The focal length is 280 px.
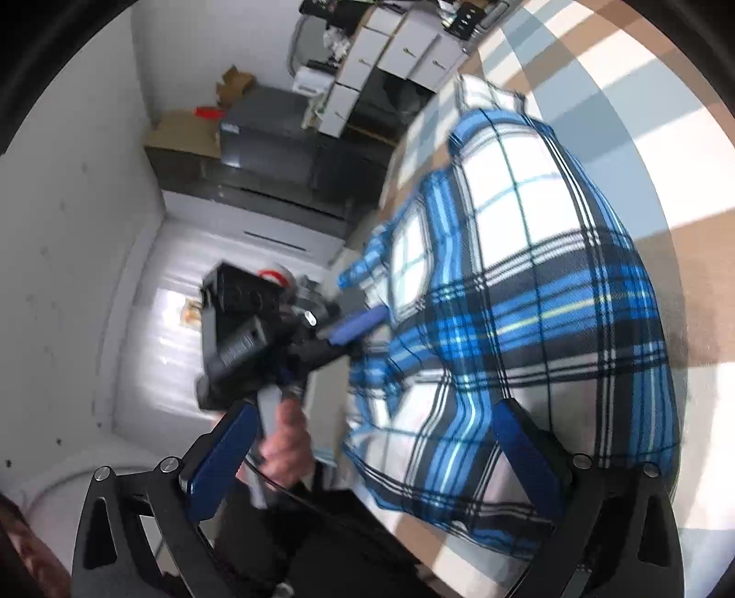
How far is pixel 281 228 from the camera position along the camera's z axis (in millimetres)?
2739

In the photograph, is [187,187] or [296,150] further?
[187,187]

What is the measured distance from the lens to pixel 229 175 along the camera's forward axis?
6.609 ft

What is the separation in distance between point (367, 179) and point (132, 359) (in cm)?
314.2

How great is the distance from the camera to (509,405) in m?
0.099

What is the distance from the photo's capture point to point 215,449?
0.249 feet

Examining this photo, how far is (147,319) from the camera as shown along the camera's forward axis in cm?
249.8

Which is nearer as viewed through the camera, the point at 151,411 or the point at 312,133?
the point at 312,133

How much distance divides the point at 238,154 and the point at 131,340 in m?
2.435

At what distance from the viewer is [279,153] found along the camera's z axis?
5.408 ft

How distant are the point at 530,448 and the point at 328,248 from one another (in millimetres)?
3095

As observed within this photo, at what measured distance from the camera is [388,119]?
5.063 feet

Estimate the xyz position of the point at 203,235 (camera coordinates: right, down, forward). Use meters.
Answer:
(-2.097, -1.037, 2.891)

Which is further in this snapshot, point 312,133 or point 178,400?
point 178,400

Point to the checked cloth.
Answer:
(689,152)

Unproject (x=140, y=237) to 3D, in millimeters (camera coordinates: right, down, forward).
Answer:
(-2613, -926, 2246)

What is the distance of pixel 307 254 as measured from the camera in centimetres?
318.3

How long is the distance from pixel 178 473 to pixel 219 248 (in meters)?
3.524
